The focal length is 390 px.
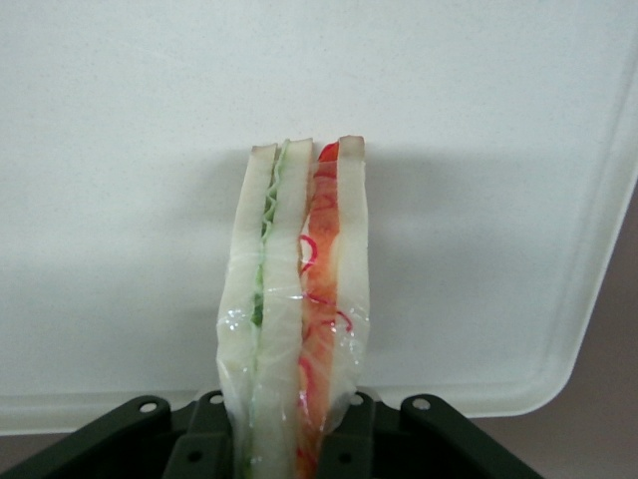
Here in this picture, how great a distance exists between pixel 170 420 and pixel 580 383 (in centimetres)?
26.5

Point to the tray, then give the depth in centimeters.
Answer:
[120,149], 18.0 centimeters

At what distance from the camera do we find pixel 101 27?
162mm

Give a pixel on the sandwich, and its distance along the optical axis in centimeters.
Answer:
(294,319), 11.5 centimeters

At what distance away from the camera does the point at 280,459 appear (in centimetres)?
10.4

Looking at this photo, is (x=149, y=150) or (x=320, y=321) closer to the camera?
(x=320, y=321)

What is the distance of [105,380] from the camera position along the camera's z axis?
224 mm

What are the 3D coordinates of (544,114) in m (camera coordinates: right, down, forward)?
(0.111, -0.065, 0.192)

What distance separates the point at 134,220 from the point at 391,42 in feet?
0.49

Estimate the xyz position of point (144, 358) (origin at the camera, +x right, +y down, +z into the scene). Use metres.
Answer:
(-0.102, 0.066, 0.222)

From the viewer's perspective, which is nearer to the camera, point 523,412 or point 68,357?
point 68,357

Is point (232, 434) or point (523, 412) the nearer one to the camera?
point (232, 434)

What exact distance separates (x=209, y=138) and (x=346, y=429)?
0.462 ft

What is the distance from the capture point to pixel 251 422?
0.350ft

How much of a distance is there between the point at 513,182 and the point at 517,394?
145 mm

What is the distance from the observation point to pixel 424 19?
0.17 metres

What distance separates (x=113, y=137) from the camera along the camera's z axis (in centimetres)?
17.8

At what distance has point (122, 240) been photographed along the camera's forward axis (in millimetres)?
196

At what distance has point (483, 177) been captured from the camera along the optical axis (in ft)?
0.66
